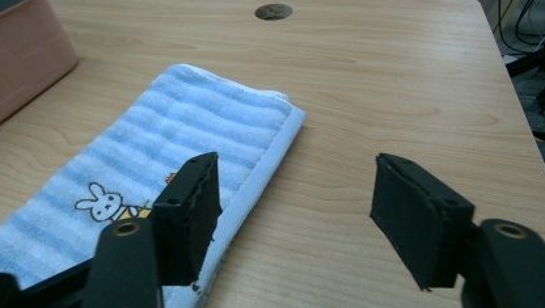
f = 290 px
Distance of the spot at (83, 97) from the lens in centimetres? Approx. 27.4 cm.
i need the depth for the spot at (400, 231)
[centimetres] Approx. 8.4 cm.
Depth reading at the spot at (404, 298) in centimetres? Approx. 14.4 cm.
Is the spot at (328, 211) nearer the camera than the spot at (227, 241), or is it the reverse? The spot at (227, 241).
I'm trying to figure out how much farther back the spot at (503, 26) is than the spot at (237, 212). Any idea in centimetres? Approx. 105.8 cm.
What's the 3D distance the spot at (227, 241) to the spot at (83, 97) in centimetres? Approx. 22.6 cm.
